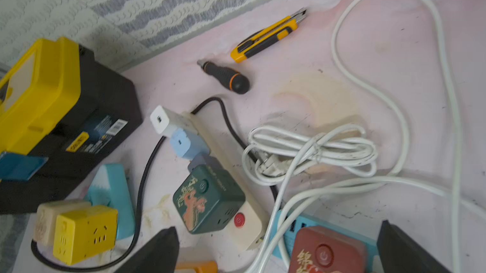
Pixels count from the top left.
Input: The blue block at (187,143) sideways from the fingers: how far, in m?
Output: Left: 0.13 meters
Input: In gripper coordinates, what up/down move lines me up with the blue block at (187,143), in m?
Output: Down: 0.08 meters
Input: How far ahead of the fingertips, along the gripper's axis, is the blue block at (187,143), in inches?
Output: Approximately 8 inches
